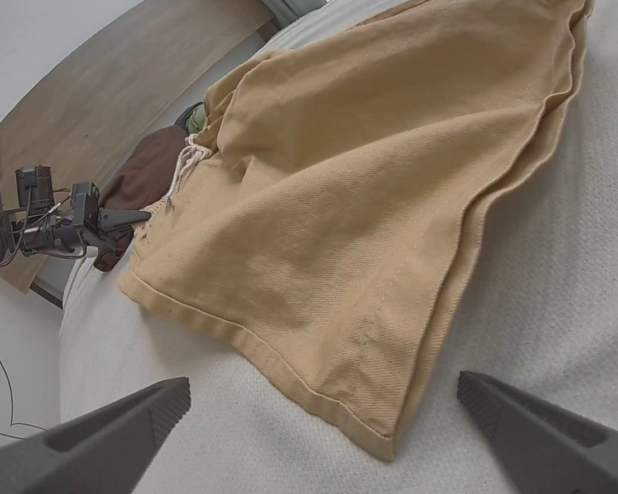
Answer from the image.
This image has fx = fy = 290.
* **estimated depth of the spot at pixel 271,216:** 0.129 m
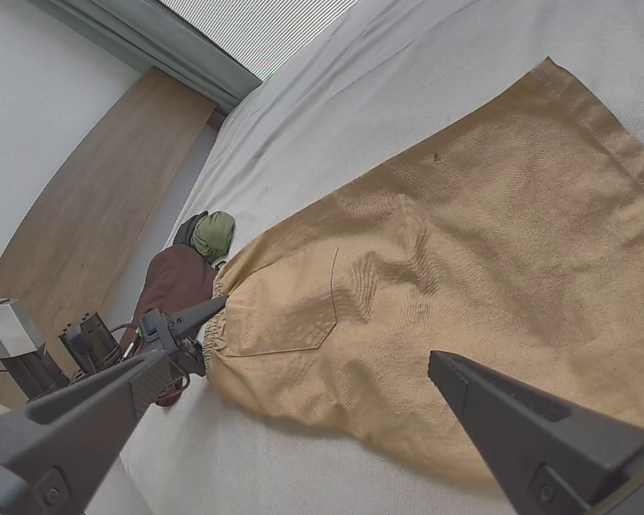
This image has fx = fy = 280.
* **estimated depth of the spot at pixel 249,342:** 0.286 m
